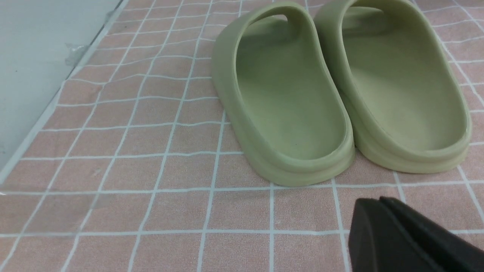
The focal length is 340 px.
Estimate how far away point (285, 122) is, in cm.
29.4
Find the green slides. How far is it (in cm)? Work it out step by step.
Position in the image: (287, 98)
Opposite edges: (228, 117), (332, 79)
Apparent size = sqrt((332 - 228)^2 + (117 - 79)^2) = 111 px
Physical size ≈ 9.6 cm
Distance = focal length * physical size / apparent size = 340 * 9.6 / 111 = 29.4 cm
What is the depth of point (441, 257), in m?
0.09
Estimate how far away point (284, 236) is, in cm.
23.9
